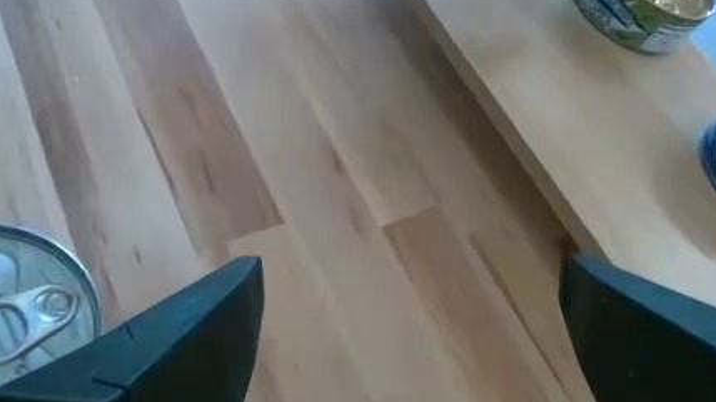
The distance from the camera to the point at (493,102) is 284 mm.
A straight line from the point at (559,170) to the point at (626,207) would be 39 mm long.
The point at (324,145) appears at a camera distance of 289 mm.
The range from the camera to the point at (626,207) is 270 mm.
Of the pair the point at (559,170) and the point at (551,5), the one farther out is the point at (551,5).
